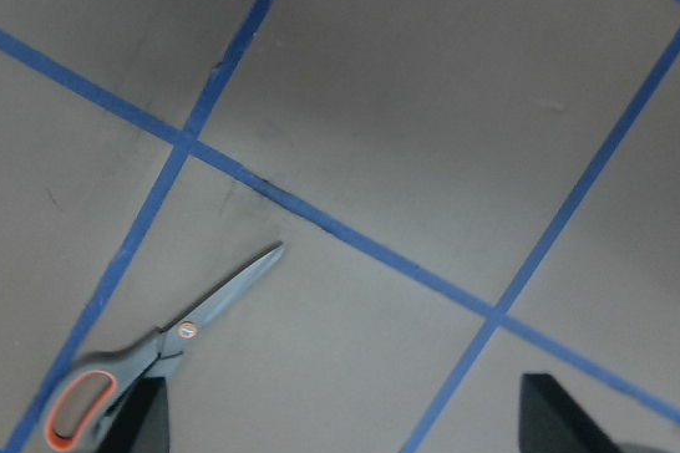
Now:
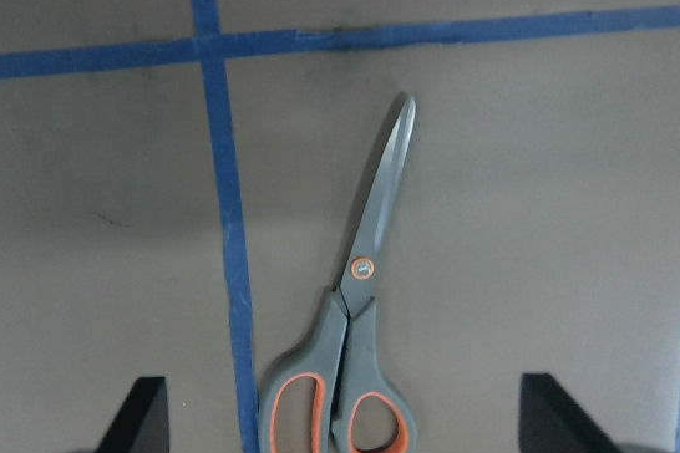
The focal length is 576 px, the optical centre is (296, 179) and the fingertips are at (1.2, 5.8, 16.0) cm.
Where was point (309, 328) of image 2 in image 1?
[130, 346]
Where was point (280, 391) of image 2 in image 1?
[84, 374]
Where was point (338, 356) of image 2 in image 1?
[136, 375]
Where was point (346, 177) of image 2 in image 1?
[215, 268]
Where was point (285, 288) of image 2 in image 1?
[133, 311]
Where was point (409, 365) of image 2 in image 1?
[178, 410]
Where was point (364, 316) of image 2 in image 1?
[169, 360]
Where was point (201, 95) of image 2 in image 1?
[161, 164]
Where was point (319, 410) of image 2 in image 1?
[101, 403]
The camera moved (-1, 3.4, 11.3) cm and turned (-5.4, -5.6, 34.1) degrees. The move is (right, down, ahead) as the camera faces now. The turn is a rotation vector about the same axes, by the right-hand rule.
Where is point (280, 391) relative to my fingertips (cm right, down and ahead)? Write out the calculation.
Match in image 1: (84, 374)
Lens distortion: small, but the shift is too small to rely on once the turn is undone
Estimated depth ≈ 27.2 cm
Right of the camera = (x − centre x) × depth / focal length = (280 − 296) × 27.2 / 576 = -0.8 cm
Down from the camera = (y − centre y) × depth / focal length = (391 − 179) × 27.2 / 576 = 10.0 cm
From the fingertips = (right, down, depth) − fingertips = (-0.8, 10.0, 27.2) − (1.2, 5.8, 16.0) = (-2.0, 4.2, 11.2) cm
Would closing now pinch that exact spot? no
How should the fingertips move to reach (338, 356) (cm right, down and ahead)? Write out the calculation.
Match in image 1: (136, 375)
Lens distortion: small
Without the rotation = (136, 375) rotated by (5.4, 5.6, -34.1) degrees = (311, 354)
Parallax in x = 311 − 338 = -27 px
Pixels from centre = 311 − 296 = 15 px
Depth = (focal length × move right − pixels from centre × move ahead) / parallax = (576 × (-1) − 15 × 11.3) / (-27) = (-576 − 169.5) / (-27) = -745.5 / (-27) = 27.6 cm
Right of the camera = (x − centre x) × depth / focal length = (338 − 296) × 27.6 / 576 = 2.0 cm
Down from the camera = (y − centre y) × depth / focal length = (356 − 179) × 27.6 / 576 = 8.5 cm
From the fingertips = (right, down, depth) − fingertips = (2.0, 8.5, 27.6) − (1.2, 5.8, 16.0) = (0.8, 2.7, 11.6) cm
Would closing now pinch that exact spot? no
